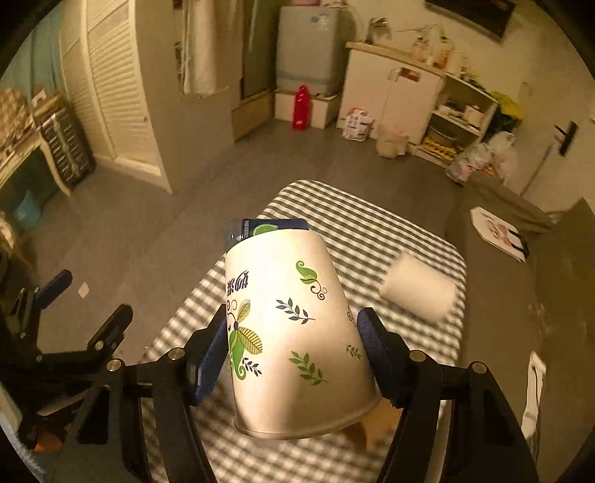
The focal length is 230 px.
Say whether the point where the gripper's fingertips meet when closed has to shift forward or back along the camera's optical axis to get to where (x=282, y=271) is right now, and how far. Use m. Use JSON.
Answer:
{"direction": "back", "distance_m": 0.034}

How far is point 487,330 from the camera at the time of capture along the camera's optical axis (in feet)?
1.58

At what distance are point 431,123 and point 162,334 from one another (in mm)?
2107

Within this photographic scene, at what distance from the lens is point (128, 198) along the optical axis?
1097mm

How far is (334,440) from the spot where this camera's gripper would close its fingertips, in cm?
20.2

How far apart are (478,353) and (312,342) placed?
2.208 ft

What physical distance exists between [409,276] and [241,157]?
1.37m

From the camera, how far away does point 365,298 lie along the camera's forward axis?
0.31m

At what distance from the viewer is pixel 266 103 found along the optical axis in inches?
62.94

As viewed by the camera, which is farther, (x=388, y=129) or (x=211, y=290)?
(x=388, y=129)

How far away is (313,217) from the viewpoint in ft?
1.30

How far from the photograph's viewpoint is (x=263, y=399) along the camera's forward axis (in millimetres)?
70

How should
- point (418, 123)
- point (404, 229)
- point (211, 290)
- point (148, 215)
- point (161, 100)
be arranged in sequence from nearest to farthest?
point (211, 290) → point (404, 229) → point (161, 100) → point (148, 215) → point (418, 123)

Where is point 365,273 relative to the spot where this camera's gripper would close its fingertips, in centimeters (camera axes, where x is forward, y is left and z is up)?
(21.0, -10.3, 0.0)

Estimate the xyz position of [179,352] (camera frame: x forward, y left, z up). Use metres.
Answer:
(0.073, 0.045, -0.040)

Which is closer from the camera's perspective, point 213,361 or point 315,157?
point 213,361

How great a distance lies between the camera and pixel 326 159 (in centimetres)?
143.3

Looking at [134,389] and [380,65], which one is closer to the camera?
[134,389]

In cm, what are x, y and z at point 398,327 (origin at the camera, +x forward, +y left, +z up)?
(28.8, -14.2, -11.0)

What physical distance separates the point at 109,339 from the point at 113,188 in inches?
63.28

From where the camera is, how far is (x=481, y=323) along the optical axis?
0.50 m

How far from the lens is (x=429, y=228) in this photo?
113.9cm

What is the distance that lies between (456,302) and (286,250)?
0.36 metres

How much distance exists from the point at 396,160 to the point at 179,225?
5.001 feet

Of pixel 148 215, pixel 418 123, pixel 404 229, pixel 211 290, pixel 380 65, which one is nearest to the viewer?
pixel 211 290

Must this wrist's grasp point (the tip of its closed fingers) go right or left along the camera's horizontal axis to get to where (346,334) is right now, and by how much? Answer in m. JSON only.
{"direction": "right", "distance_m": 0.019}

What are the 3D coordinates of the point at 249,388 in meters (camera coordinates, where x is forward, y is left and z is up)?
(0.075, 0.018, -0.053)
